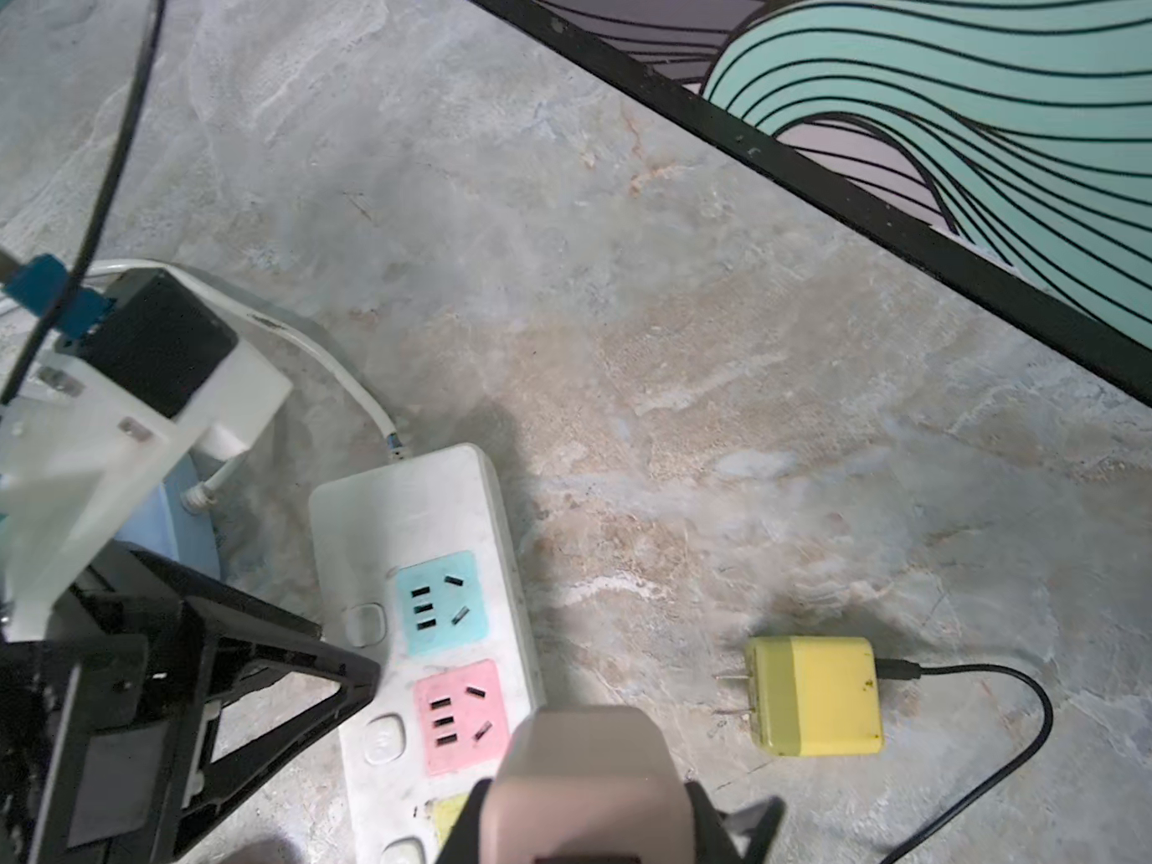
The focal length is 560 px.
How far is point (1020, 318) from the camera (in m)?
0.282
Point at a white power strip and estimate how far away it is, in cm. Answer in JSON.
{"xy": [408, 526], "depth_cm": 23.5}
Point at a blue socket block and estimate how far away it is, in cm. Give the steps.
Location: (437, 592)
Endpoints: (401, 612), (482, 595)
Span in pixels = √((482 - 401)² + (612 - 595)²) = 83 px
Real span ≈ 3.3 cm
Distance = focal length · real span / span in pixels = 560 · 3.3 / 83 = 22.3 cm
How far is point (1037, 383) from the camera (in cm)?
27.4
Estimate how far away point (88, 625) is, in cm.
13.5
